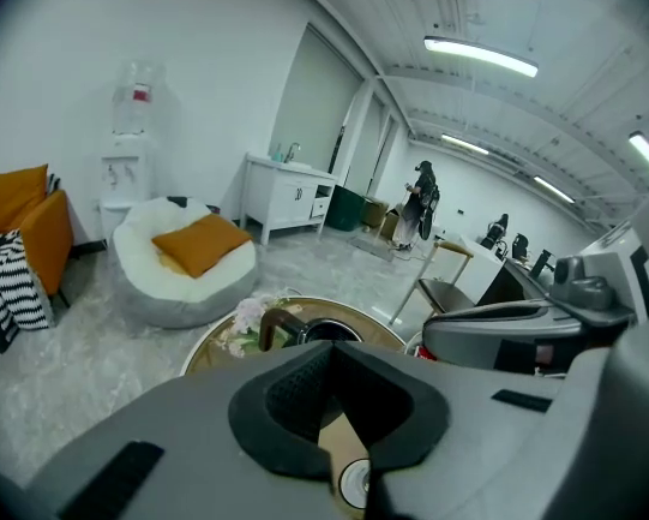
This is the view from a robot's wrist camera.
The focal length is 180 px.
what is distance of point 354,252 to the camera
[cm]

214.9 cm

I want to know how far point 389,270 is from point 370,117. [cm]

289.2 cm

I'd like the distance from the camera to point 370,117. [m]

2.757 m

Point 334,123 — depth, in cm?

228.1 cm

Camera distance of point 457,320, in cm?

10.6 cm

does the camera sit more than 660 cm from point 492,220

no

